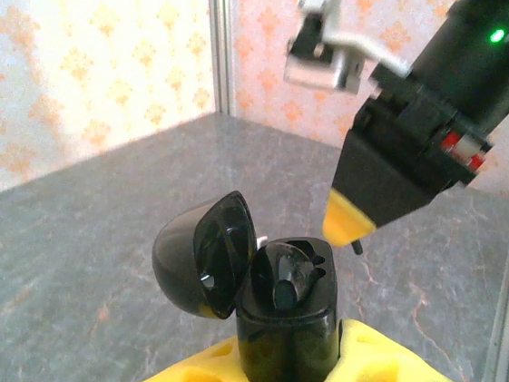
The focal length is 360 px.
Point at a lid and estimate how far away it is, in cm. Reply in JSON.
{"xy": [204, 250], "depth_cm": 6.8}
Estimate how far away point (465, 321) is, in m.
0.40
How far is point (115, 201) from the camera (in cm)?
55.5
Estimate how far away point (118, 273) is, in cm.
42.9
